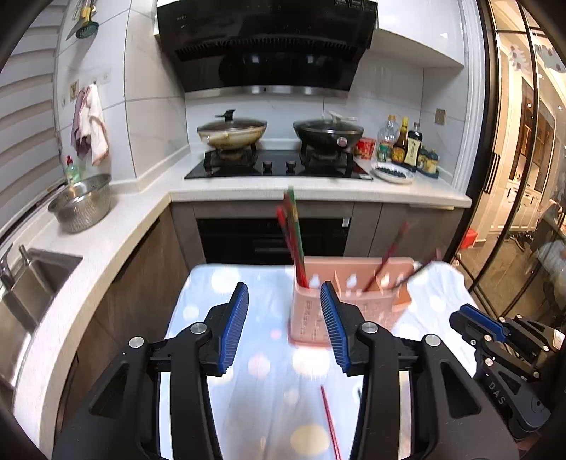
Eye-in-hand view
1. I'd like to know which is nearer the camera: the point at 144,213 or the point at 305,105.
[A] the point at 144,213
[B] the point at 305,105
[A]
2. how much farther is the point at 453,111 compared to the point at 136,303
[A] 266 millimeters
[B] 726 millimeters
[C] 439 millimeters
[A]
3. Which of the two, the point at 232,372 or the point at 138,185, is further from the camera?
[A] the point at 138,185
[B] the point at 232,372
[A]
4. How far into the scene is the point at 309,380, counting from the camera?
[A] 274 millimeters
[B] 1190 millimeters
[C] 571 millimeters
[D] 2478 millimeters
[A]
